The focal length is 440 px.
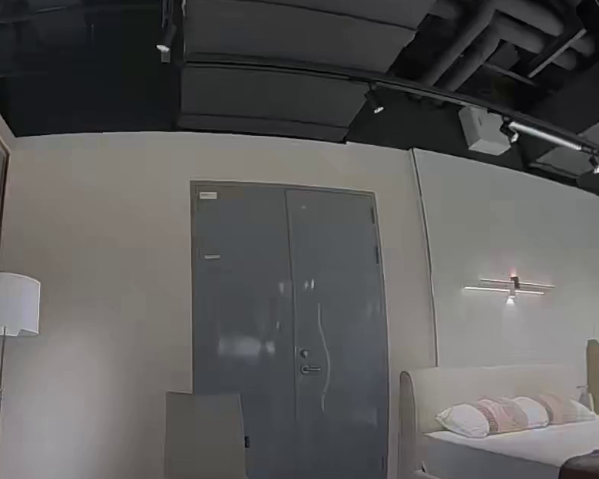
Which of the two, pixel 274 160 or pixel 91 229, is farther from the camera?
pixel 274 160

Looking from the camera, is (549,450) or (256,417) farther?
(256,417)

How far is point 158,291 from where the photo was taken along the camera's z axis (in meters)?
2.816

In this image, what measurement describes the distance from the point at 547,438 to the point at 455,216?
6.627 ft

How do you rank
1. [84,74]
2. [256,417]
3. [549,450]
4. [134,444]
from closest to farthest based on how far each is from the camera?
1. [549,450]
2. [134,444]
3. [256,417]
4. [84,74]

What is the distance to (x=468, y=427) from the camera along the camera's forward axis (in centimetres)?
262.0

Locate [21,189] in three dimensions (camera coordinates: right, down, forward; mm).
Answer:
(-1961, -455, 2738)

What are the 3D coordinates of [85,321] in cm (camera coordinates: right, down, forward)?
(-139.0, 50.7, 257.9)

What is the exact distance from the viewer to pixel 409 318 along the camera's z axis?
3365mm

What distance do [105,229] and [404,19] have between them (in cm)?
234.8

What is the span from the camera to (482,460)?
221.4 centimetres

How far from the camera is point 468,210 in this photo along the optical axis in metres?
3.857

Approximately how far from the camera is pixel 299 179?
11.270 feet

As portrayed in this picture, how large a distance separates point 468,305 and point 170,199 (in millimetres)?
2513

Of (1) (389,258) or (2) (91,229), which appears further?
(1) (389,258)

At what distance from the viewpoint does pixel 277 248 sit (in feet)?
10.483

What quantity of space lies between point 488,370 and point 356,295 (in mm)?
1232

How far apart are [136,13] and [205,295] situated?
7.647ft

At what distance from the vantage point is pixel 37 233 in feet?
8.767

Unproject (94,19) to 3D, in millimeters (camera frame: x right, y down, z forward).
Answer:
(-1491, -1896, 3087)

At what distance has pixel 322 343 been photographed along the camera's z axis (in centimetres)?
308.1

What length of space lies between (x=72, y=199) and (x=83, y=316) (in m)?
0.878

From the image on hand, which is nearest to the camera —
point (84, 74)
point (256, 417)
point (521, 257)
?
point (256, 417)
